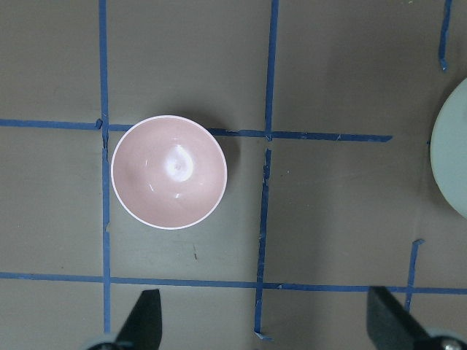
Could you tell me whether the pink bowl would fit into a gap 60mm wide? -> No.
